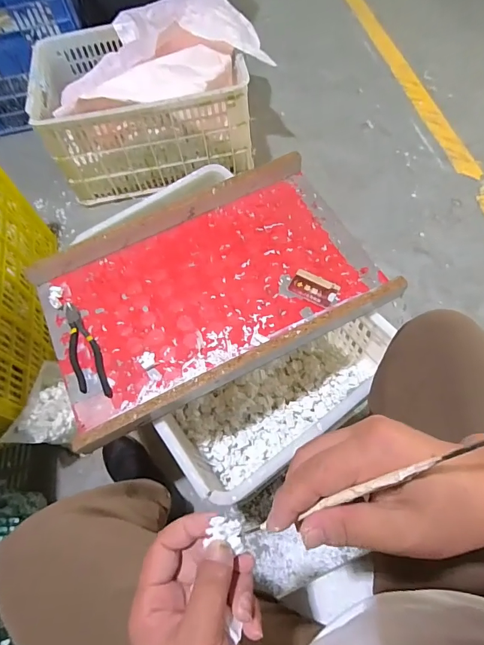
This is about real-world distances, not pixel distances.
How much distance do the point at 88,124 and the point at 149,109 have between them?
16.9cm

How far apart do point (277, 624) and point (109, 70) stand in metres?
1.420

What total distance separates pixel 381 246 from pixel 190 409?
0.732 meters

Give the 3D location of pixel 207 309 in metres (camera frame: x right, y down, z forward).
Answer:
(-0.063, -0.024, 0.717)

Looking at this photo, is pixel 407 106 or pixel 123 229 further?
pixel 407 106

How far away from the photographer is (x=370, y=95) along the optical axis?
1429 millimetres

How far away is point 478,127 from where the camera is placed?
1316mm

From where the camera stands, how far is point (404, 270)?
3.612 feet

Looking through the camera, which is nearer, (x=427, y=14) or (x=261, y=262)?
(x=261, y=262)

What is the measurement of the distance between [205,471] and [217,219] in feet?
1.665

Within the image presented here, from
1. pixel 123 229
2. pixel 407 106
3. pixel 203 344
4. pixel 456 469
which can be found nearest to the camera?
pixel 456 469

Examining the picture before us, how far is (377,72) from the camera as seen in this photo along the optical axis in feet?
4.831

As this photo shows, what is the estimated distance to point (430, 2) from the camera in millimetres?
1523

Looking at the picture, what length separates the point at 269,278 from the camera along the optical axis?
737 millimetres

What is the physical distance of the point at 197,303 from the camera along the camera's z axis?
72.4 cm

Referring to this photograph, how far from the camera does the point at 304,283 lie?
72.5cm

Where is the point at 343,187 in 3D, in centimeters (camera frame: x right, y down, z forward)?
(32.6, -43.4, 125.4)

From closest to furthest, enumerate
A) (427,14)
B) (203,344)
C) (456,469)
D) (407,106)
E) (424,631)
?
(456,469) → (424,631) → (203,344) → (407,106) → (427,14)

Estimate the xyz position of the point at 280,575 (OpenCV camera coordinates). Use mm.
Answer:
(78, 512, 787)

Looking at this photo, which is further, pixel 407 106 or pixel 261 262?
pixel 407 106

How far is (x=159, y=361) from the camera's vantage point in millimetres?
680

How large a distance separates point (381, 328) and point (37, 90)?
1111 millimetres

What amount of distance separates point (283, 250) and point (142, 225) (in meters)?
0.287
